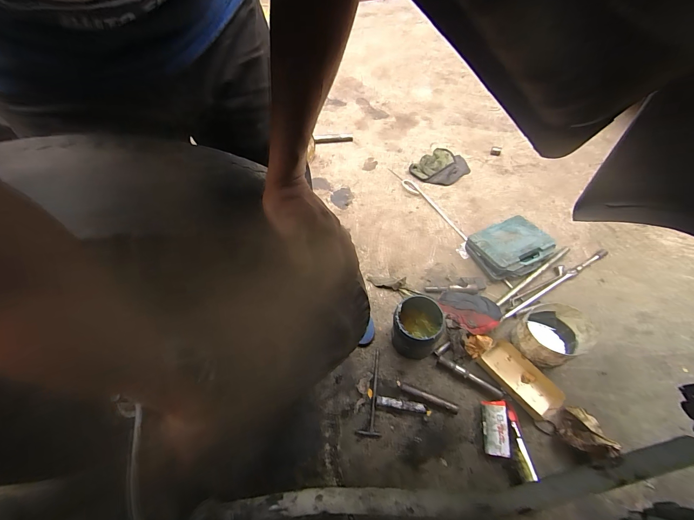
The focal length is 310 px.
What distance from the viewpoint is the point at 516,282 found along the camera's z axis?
1018 millimetres

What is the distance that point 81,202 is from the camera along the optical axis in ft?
0.87

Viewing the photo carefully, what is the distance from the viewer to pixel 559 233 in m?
1.12

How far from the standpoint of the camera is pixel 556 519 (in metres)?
0.71

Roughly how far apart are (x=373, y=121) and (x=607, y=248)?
1.09 meters

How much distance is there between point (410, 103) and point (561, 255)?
102.7 cm

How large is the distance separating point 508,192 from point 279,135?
1.27 m

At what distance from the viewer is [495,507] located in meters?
0.39

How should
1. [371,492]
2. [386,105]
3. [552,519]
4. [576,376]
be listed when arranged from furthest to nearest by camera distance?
[386,105] > [576,376] > [552,519] > [371,492]

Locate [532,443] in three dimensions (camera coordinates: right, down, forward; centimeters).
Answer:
(47.1, 46.6, 77.8)

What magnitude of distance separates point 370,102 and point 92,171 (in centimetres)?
157.8

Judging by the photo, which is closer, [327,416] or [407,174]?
[327,416]

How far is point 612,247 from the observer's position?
3.548ft

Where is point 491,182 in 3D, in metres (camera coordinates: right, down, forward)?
(0.588, -0.315, 1.247)

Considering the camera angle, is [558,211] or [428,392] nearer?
[428,392]

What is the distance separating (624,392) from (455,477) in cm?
52.3

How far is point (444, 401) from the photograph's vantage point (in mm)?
850

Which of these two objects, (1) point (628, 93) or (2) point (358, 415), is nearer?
(1) point (628, 93)

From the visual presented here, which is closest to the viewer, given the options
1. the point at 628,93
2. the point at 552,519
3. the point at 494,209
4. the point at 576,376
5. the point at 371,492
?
the point at 628,93

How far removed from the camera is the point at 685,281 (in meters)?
1.02

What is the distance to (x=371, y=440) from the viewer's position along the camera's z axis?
0.82 meters

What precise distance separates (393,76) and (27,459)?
184.3 cm

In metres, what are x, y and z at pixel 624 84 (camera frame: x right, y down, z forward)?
(0.207, -0.131, 0.229)
